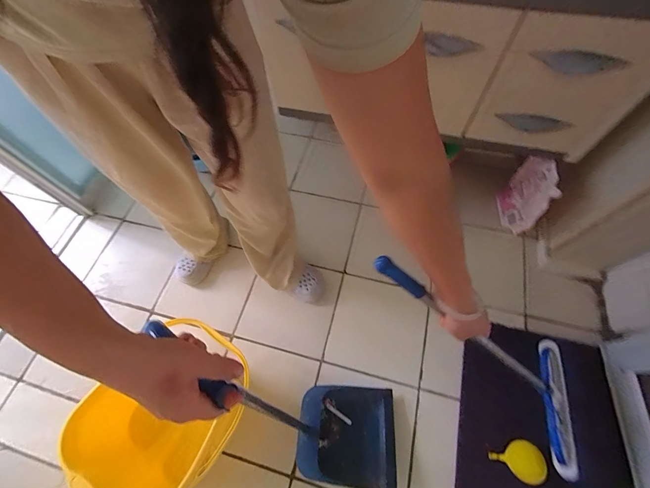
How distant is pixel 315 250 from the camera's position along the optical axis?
1.07 metres

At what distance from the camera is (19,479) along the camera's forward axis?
32.59 inches

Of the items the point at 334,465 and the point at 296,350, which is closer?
the point at 334,465

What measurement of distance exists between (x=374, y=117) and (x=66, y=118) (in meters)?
0.52

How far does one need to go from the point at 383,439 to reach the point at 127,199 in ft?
4.13

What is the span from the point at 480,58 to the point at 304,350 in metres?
0.94

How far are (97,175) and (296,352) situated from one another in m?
1.03

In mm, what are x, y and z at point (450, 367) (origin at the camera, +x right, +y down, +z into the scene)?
(380, 376, 895)

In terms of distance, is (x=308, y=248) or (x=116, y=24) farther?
(x=308, y=248)

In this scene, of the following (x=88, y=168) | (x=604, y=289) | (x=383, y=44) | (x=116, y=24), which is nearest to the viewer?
(x=383, y=44)

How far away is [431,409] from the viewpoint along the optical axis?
2.840 ft

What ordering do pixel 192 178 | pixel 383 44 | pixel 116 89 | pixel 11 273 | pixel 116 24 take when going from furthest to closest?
pixel 192 178, pixel 116 89, pixel 116 24, pixel 11 273, pixel 383 44

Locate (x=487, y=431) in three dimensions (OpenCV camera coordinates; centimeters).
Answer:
(44.6, 51.4, 81.1)

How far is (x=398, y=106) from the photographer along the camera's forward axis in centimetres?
23.2

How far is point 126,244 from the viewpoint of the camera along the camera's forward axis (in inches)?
45.50

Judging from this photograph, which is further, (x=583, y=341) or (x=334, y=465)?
(x=583, y=341)

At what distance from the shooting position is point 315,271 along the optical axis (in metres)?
1.02

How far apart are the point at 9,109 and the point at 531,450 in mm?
1891

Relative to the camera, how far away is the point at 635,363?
79.8 centimetres

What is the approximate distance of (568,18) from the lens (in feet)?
1.88

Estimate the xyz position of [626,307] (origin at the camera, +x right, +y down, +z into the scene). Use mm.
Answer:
(927, 196, 909)

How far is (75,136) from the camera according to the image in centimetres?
52.2

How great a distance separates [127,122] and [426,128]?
491 mm
